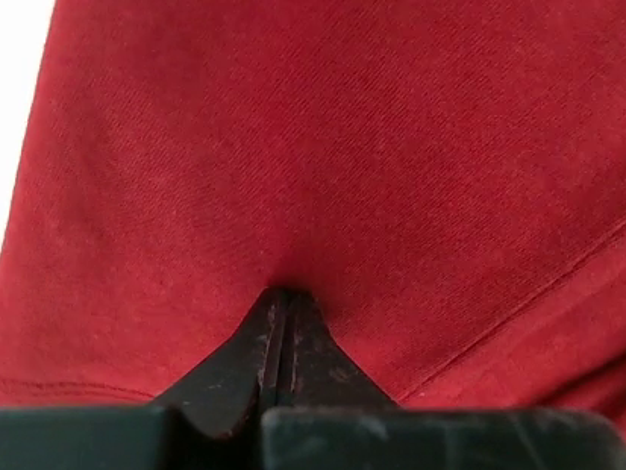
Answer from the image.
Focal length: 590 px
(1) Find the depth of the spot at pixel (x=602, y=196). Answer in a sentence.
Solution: Its depth is about 122 millimetres.
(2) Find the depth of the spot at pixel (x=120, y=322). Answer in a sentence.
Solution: Its depth is about 148 millimetres.
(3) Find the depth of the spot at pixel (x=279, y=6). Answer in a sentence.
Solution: Its depth is about 103 millimetres.
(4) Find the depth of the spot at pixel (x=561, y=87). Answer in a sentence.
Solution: Its depth is about 110 millimetres.
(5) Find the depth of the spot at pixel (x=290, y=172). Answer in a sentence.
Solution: Its depth is about 122 millimetres.
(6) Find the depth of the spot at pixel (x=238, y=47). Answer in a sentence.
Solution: Its depth is about 107 millimetres.
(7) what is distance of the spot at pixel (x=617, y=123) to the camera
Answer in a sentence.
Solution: It's roughly 113 millimetres from the lens.
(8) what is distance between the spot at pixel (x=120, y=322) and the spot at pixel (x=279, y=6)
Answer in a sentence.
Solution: That's roughly 87 millimetres.
